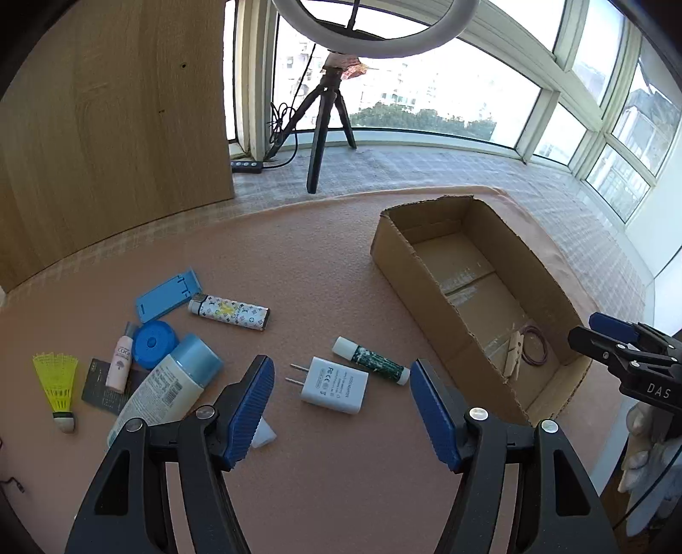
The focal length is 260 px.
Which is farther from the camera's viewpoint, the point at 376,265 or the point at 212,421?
the point at 376,265

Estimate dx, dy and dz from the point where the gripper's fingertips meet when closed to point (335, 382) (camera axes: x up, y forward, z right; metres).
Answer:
(-0.036, 0.063, -0.005)

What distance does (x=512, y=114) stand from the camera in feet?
1.897

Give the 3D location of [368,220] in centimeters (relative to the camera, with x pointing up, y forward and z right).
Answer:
(9.5, 34.3, 3.4)

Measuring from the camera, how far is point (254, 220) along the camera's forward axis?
12.42 inches

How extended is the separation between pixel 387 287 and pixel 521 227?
341 mm

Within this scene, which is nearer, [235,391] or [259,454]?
[235,391]

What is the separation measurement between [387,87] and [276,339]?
21.74 inches

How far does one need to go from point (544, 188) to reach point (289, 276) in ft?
2.717

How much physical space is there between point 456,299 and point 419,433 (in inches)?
6.06

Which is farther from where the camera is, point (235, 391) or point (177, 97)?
point (177, 97)

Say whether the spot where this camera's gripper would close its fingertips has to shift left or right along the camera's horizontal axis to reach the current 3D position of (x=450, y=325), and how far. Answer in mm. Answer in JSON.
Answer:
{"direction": "right", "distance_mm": 90}

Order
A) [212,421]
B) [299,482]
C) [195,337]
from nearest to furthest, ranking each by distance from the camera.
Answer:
[212,421]
[299,482]
[195,337]

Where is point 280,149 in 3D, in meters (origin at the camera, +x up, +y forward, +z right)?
(0.264, 0.430, -0.117)

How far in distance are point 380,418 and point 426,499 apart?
88 mm

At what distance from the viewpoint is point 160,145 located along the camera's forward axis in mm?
238

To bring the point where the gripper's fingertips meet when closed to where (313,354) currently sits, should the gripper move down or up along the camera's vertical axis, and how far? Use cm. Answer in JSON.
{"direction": "down", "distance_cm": 2.2}

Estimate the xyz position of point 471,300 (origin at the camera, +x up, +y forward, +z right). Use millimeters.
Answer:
(-12, 283, 152)

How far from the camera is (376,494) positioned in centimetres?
16.2

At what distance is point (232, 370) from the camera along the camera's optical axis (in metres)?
0.207

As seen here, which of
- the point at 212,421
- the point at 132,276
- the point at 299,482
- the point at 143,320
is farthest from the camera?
the point at 132,276

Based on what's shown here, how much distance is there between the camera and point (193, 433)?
6.0 cm

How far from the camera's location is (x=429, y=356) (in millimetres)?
240

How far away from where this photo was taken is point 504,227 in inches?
11.32

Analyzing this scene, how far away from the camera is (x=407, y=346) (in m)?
0.244

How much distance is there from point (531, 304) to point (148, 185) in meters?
0.532

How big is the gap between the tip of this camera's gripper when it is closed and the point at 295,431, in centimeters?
10.3
